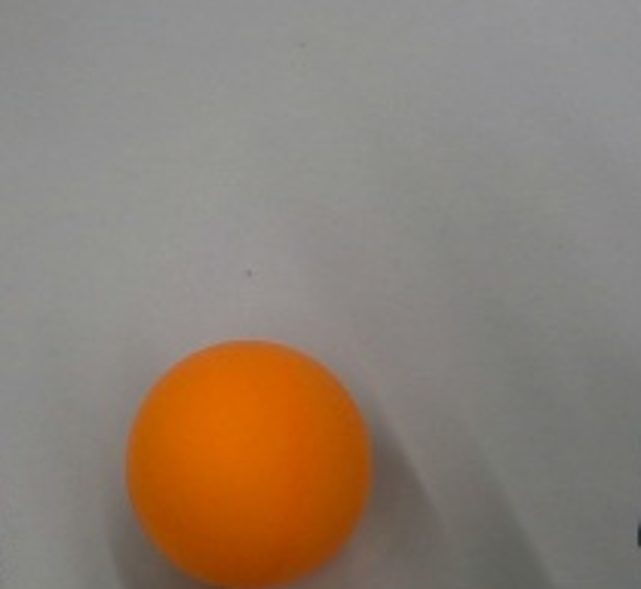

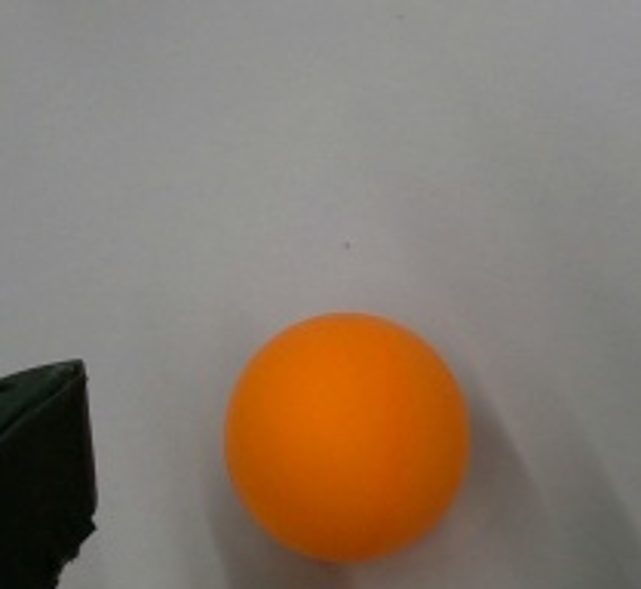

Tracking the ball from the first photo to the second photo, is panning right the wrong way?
no
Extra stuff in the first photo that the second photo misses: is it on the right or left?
right
